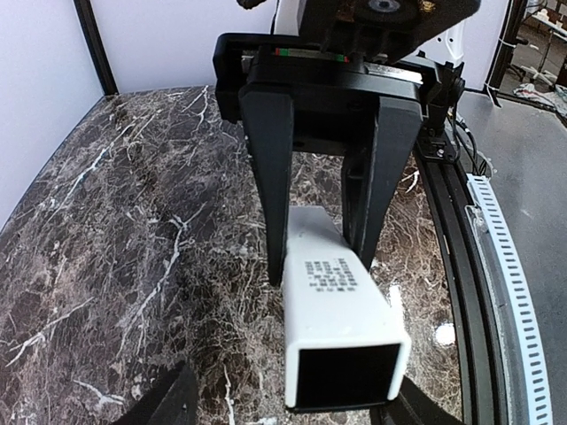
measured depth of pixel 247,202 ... 0.407 m
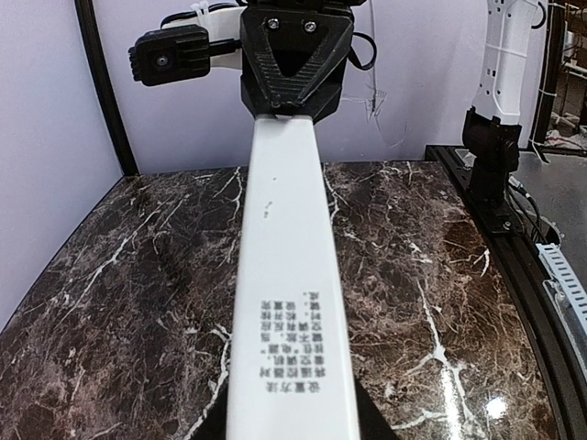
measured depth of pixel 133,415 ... 0.245 m
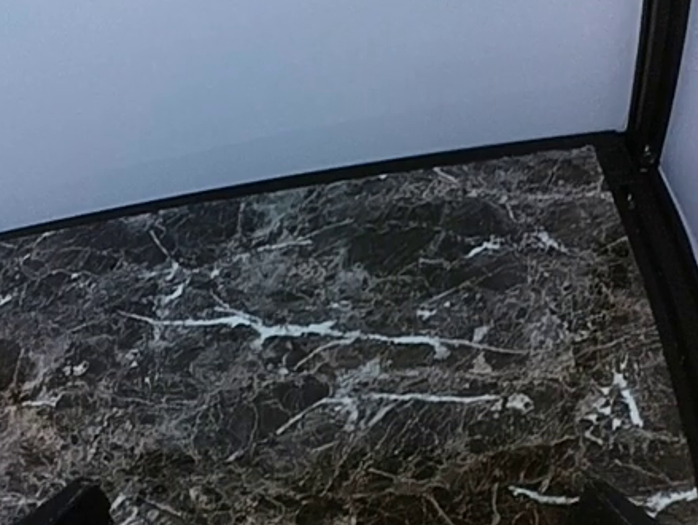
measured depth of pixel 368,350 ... 0.374 m
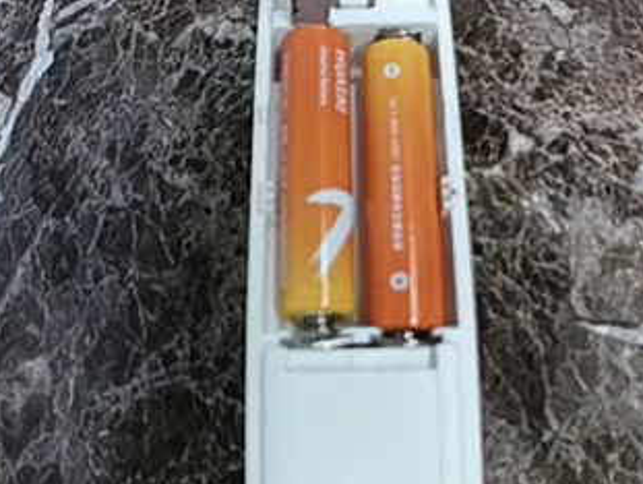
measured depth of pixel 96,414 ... 0.152 m
